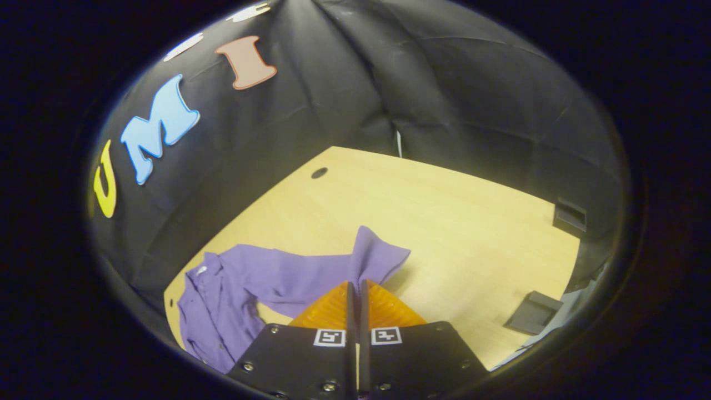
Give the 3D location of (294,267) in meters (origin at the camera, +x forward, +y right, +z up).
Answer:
(0.249, -0.097, -0.111)

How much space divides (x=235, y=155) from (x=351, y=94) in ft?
1.483

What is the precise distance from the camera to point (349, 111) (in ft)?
1.808

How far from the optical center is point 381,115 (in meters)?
0.582

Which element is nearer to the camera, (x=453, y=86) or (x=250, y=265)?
(x=250, y=265)

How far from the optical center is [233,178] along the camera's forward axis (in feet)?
1.532

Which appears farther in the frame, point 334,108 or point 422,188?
point 334,108

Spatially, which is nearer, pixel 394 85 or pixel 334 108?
pixel 394 85

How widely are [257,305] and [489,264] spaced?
1.145 feet

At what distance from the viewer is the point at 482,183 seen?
0.251 m

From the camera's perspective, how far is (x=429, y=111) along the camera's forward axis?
1.514ft

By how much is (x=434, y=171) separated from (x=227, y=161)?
22.61 inches

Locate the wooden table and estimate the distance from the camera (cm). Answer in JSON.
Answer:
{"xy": [444, 222], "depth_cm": 22.8}

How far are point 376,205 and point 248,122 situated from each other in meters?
0.492

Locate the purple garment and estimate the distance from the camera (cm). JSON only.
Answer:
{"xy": [266, 278], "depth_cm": 24.9}

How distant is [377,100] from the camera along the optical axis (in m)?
0.543

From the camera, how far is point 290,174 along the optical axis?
56.4 cm

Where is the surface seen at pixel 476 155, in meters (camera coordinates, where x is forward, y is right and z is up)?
(0.456, 0.382, 0.177)

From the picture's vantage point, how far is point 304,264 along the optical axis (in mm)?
249
